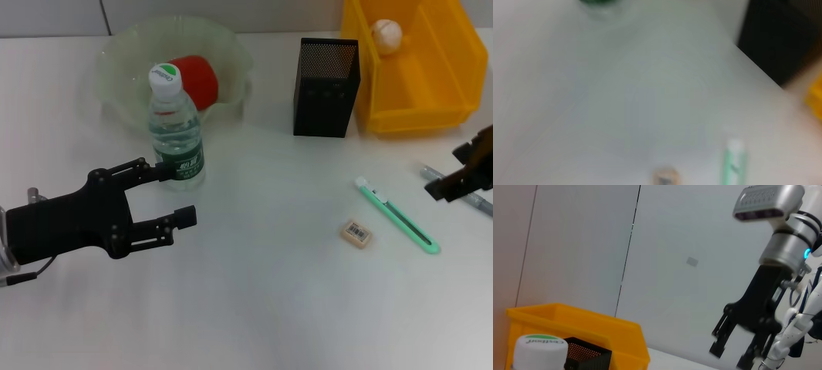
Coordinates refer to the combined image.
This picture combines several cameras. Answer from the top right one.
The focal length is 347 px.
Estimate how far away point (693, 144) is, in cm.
32.6
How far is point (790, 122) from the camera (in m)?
0.333
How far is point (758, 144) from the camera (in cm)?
32.5
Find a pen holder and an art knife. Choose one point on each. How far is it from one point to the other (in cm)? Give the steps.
Pen holder: at (788, 32), depth ≈ 29.1 cm
Art knife: at (730, 176), depth ≈ 31.4 cm
Offset across the image ≈ 13.3 cm
Depth offset = 31.4 - 29.1 = 2.3 cm
Distance = √(offset across the image² + depth offset²) = √(13.3² + 2.3²) = 13.5 cm
